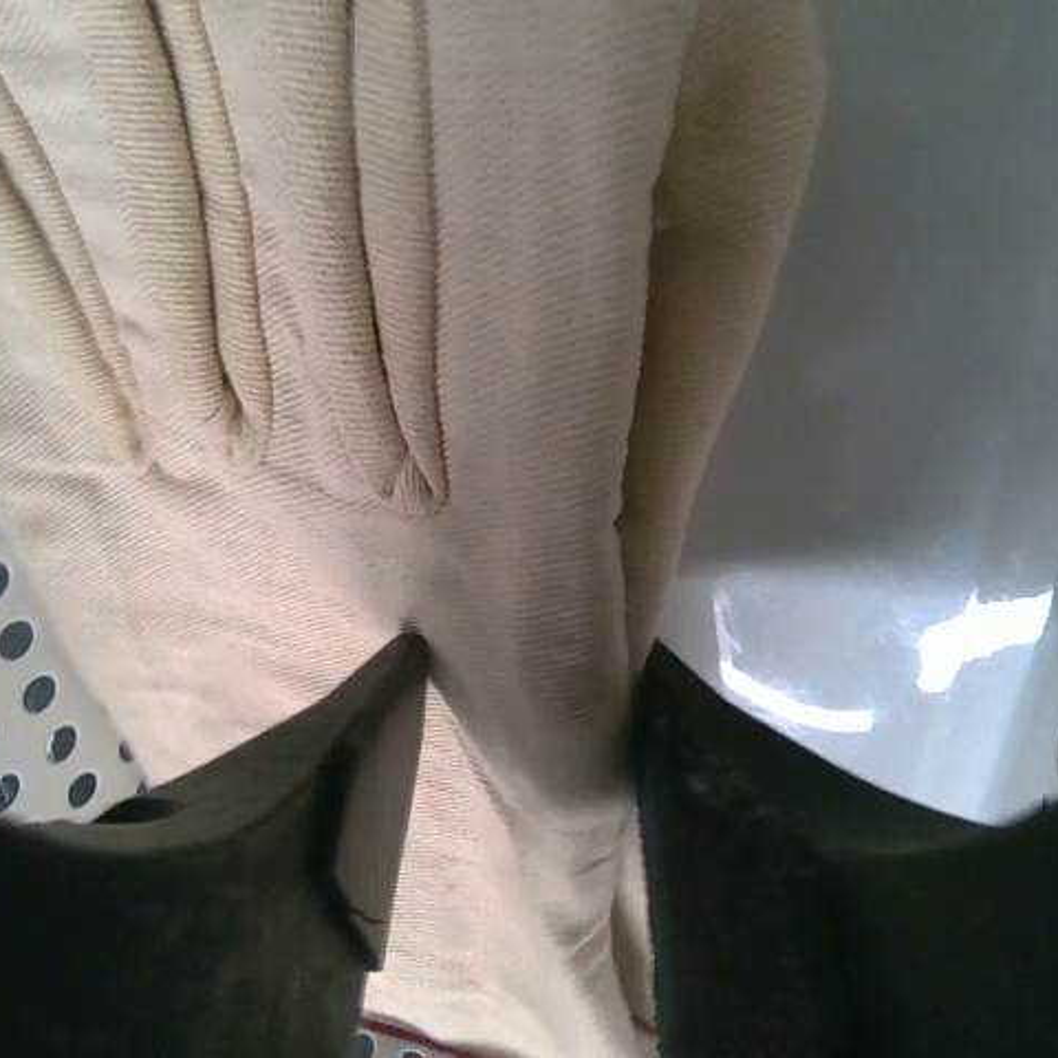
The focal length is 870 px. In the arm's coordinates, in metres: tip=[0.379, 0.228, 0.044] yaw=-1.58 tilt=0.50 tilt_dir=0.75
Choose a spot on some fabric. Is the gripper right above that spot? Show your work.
Fabric: at (327, 325)
Where the gripper would land: (527, 652)
Gap right in the image ~ -0.017 m
Gap up in the image ~ 0.061 m
Image right, in the arm's axes = (cos(yaw), sin(yaw)) = (cos(-1.58), sin(-1.58)) = (-0.009, -1.000)
Image up, in the arm's axes = (-sin(yaw), cos(yaw)) = (1.000, -0.009)
Move = gap right * image right + gap up * image up = -0.017 * (-0.009, -1.000) + 0.061 * (1.000, -0.009) = (0.061, 0.016) m
Target = tip + move = (0.379, 0.228) + (0.061, 0.016) = (0.440, 0.244) m
Distance to move = sqrt(0.061**2 + 0.016**2) = 0.063 m
Lined up (within 0.02 m)? 0.063 >= 0.02, so no
